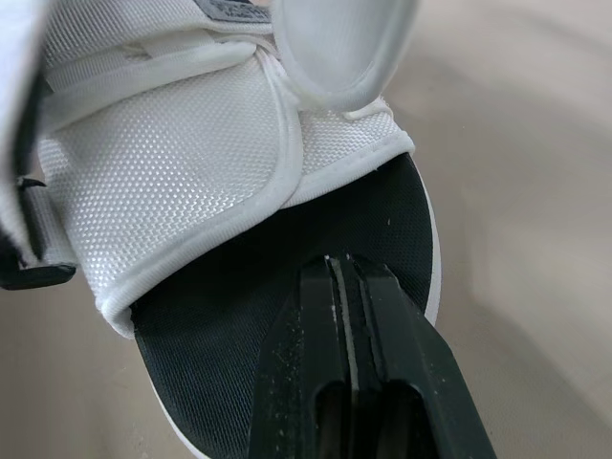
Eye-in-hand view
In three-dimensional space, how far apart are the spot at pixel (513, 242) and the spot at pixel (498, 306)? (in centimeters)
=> 2.1 centimeters
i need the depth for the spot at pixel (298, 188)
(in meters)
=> 0.098 meters
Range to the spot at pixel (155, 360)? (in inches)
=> 3.6 inches
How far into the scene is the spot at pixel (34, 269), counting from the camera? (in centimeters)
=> 8.8 centimeters
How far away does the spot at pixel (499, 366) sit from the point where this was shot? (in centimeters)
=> 9.6 centimeters
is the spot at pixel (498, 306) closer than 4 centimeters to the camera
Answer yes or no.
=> no
